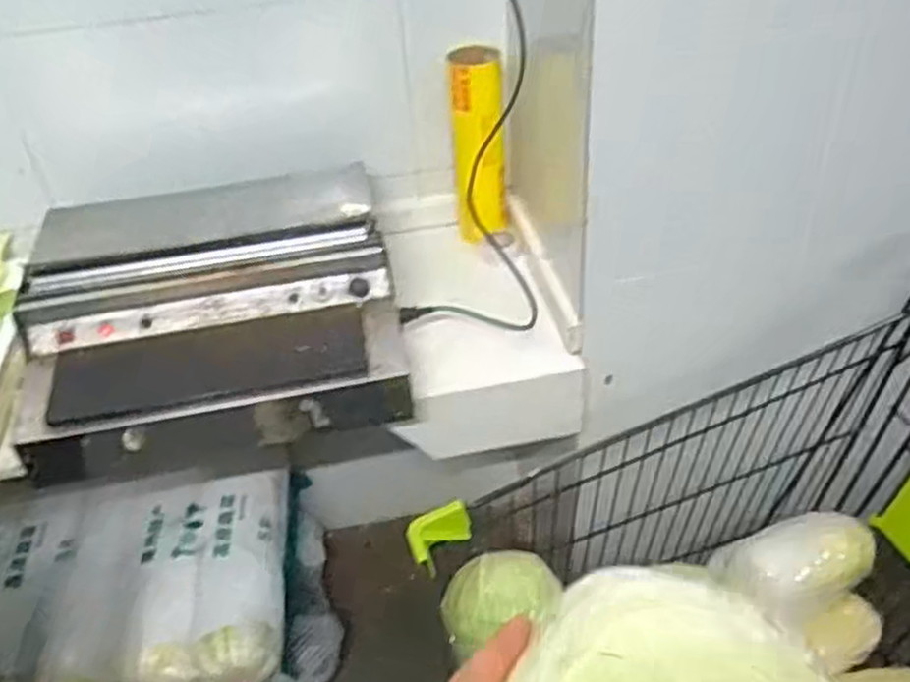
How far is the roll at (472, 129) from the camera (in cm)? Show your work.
Endpoints: (468, 45), (482, 239)
True span ≈ 31.6 cm
Span in pixels = √((482 - 468)² + (239 - 45)²) = 195 px
Focal length ≈ 780 px
Distance from the camera = focal length · true span / span in pixels = 780 · 31.6 / 195 = 126.4 cm
